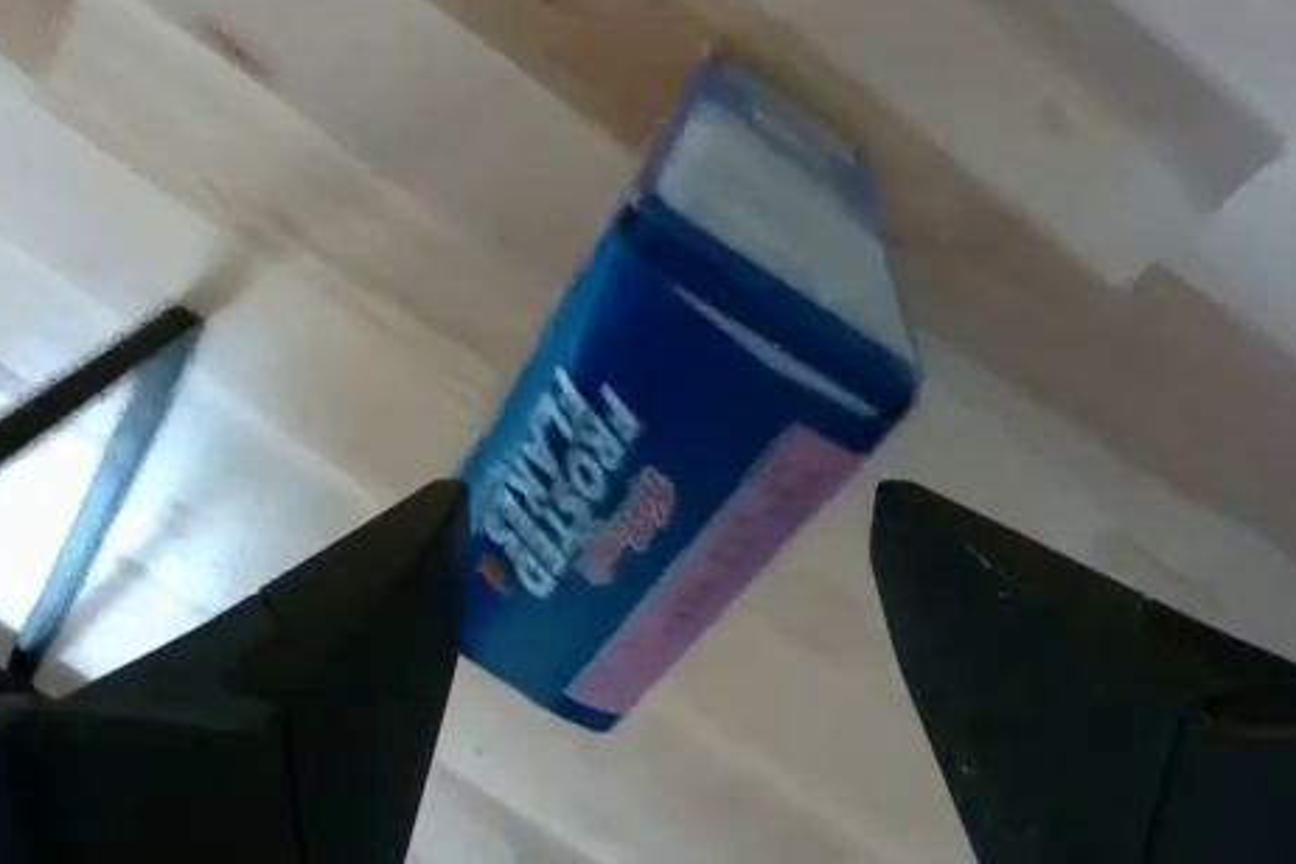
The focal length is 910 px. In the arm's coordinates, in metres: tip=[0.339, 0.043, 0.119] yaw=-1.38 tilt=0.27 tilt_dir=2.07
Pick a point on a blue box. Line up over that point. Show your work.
Blue box: at (680, 388)
Spot straight below the gripper: (684, 525)
Offset right in the picture ≈ -0.001 m
Offset up in the picture ≈ 0.019 m
Picture right, in the arm's axes = (cos(yaw), sin(yaw)) = (cos(-1.38), sin(-1.38)) = (0.190, -0.982)
Picture up, in the arm's axes = (-sin(yaw), cos(yaw)) = (0.982, 0.190)
Move = offset right · picture right + offset up · picture up = -0.001 · (0.190, -0.982) + 0.019 · (0.982, 0.190) = (0.018, 0.005) m
Goal = tip + move = (0.339, 0.043) + (0.018, 0.005) = (0.357, 0.048) m
Length of the move = √(0.018² + 0.005²) = 0.019 m
Lined up before the move (within 0.02 m)? 0.019 < 0.02, so yes
